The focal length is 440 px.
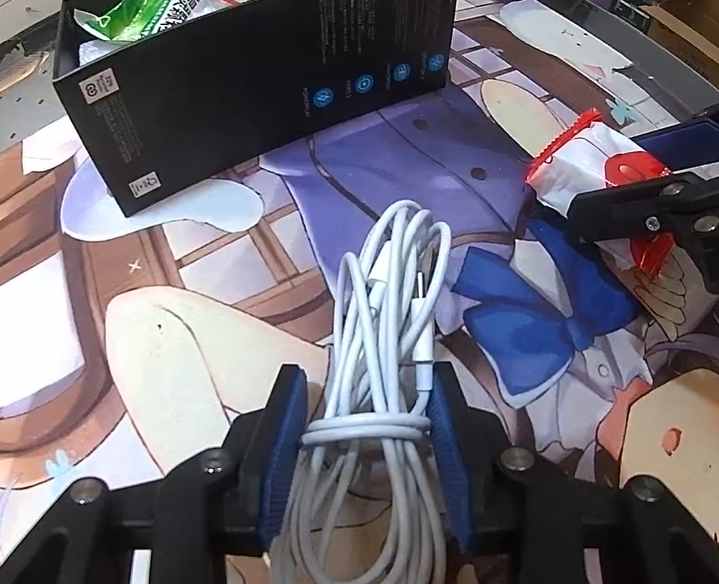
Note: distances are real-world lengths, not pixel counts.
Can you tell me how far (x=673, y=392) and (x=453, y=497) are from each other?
0.369 feet

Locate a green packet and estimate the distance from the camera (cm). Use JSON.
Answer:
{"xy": [149, 2], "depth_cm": 15.4}

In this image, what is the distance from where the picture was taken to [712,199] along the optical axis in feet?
0.291

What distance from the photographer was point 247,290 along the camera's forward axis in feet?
0.507

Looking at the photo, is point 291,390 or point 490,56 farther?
point 490,56

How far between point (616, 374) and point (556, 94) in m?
0.167

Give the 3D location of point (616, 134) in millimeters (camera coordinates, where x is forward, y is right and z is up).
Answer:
(153, 108, 65)

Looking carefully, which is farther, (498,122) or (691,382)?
(498,122)

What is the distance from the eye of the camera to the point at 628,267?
140 mm

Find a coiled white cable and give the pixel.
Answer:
(382,331)

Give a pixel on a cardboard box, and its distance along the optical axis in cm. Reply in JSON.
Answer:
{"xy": [707, 27], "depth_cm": 84.8}

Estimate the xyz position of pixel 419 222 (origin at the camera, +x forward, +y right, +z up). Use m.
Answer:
(0.125, 0.017, 0.020)

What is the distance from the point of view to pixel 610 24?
285 millimetres

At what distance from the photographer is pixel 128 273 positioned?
15.8 centimetres

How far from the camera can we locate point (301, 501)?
0.331 feet

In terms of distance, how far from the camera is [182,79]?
13.9cm

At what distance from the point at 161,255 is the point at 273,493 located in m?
0.119

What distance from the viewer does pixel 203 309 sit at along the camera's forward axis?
0.151 meters

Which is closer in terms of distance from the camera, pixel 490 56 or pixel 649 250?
pixel 649 250

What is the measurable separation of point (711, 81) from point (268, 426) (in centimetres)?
127.5

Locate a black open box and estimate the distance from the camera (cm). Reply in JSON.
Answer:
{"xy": [256, 74], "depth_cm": 15.4}
